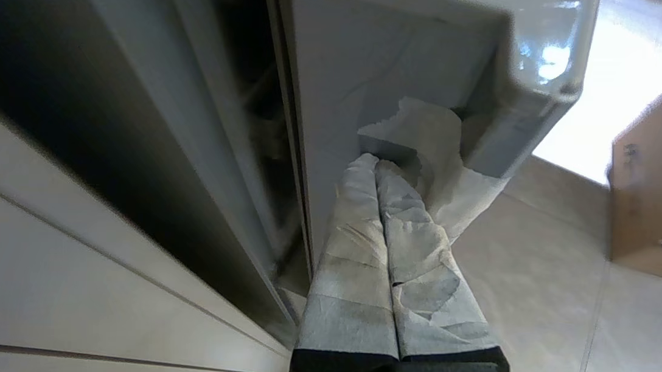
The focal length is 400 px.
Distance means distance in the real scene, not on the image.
> If I drew a straight line from pixel <652, 272> to pixel <654, 310>, how long would it be? Roughly is fine. Tell me briefly.
Best guess: 0.12m.
> Tell me the distance from the camera to pixel <526, 349>. Roughly is fine. Tell me briefly.
1.09m or so.
> How far from the camera would you say pixel <652, 272> is? Roughly is fine. Tell me briefly.
Somewhere near 1.17m.
> Are the camera and pixel <607, 360> less than 0.6m apart?
no
> Work out which of pixel <610, 371> and pixel <573, 219> is closer to the camera. Answer in a sentence.
I'd say pixel <610, 371>.
> Which of pixel <571, 126> or pixel <654, 310> is the shorter distance from the camera? Answer in a sentence.
I'd say pixel <654, 310>.
